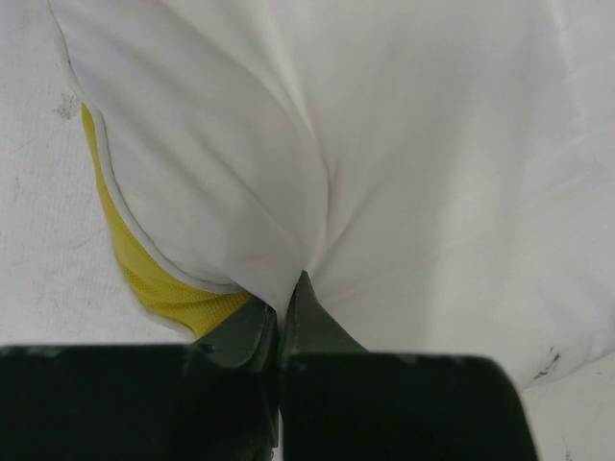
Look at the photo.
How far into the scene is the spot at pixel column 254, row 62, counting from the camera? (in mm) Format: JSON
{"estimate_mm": 200}
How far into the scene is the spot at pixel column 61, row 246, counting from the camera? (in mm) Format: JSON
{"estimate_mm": 254}
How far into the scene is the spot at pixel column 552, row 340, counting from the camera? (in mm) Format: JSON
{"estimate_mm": 255}
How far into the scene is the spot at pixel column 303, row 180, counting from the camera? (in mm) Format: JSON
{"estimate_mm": 209}
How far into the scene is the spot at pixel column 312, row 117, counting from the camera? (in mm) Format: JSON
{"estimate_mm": 216}
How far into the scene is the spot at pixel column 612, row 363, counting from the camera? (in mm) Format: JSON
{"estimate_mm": 264}
